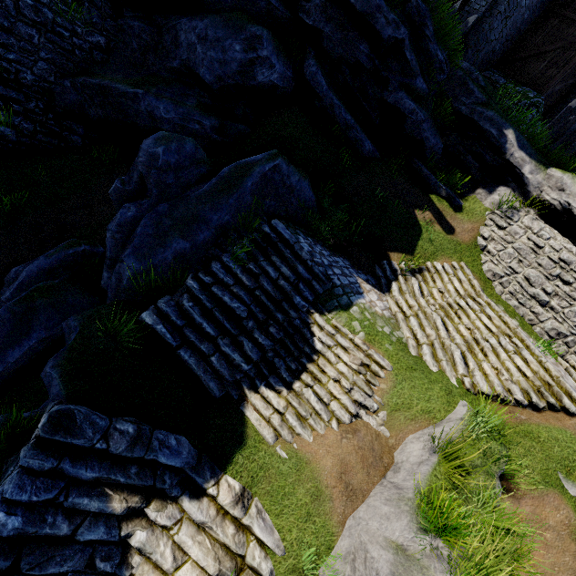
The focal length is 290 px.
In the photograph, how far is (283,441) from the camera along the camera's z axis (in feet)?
17.7

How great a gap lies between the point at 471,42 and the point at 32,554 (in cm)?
2137

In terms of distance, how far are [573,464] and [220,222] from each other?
8767 millimetres

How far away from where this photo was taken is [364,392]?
6.17m

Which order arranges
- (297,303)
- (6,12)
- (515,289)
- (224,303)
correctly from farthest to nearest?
(515,289), (6,12), (297,303), (224,303)

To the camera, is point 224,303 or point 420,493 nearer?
point 420,493

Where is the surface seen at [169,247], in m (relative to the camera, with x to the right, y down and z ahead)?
(-2.57, -0.88, 6.33)

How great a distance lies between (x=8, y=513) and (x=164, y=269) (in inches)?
170

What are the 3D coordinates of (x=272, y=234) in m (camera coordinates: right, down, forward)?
(-0.39, -1.34, 7.36)

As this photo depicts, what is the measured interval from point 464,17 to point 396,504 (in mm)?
19620

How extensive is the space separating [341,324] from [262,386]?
2.41 meters

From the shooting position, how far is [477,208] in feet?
36.9

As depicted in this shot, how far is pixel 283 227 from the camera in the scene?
767 centimetres

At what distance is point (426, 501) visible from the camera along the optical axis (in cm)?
441

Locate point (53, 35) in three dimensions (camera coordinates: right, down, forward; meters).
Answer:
(-6.55, -7.05, 8.15)

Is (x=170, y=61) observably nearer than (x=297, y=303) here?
No

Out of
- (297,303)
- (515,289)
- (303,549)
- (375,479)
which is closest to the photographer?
(303,549)

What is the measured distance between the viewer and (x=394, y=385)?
20.2ft

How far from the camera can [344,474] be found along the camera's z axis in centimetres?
507

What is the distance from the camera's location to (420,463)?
16.7 feet

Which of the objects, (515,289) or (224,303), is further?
(515,289)

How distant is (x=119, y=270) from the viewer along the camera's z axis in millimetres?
6140

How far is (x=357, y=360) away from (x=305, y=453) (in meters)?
2.20
